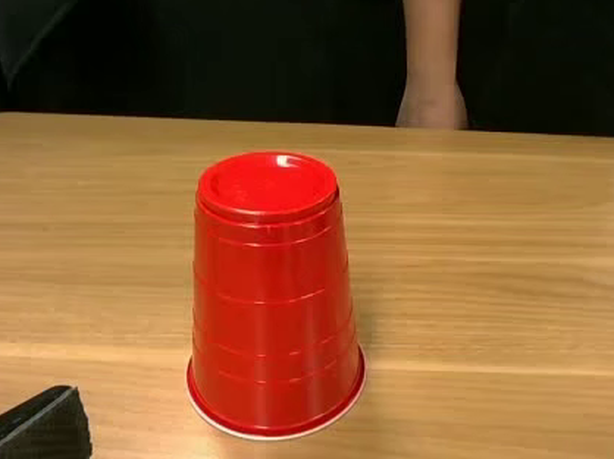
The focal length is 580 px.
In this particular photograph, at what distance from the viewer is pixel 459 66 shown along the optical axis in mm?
647

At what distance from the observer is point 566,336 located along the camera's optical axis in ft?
1.08

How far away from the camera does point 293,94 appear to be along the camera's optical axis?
736mm

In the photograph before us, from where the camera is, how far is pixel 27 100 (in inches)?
28.67

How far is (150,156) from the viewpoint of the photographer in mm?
542

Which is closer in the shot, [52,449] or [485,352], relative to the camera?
[52,449]

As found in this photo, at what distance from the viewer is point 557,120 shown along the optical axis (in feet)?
2.08

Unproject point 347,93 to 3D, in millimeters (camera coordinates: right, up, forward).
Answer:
(52, 173, 727)

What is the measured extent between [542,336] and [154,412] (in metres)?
0.22

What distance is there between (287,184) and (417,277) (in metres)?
0.17

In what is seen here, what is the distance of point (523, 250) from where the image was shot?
40.6 cm

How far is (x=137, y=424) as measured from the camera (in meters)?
0.28

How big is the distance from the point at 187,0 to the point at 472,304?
517 millimetres

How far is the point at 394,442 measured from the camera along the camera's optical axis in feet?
0.88

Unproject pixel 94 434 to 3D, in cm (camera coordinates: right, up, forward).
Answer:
(-9.9, -9.7, 27.8)

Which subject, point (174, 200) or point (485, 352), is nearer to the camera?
point (485, 352)

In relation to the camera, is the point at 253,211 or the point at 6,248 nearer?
the point at 253,211

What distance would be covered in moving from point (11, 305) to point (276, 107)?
0.46 m

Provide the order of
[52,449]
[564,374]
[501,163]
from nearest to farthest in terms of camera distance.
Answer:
[52,449] → [564,374] → [501,163]

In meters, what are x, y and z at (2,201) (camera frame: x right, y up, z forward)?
(-0.238, 0.022, 0.468)

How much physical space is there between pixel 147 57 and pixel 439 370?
56.8 centimetres

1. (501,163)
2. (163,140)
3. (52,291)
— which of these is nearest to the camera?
(52,291)

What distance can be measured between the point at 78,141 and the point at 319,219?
0.41 meters
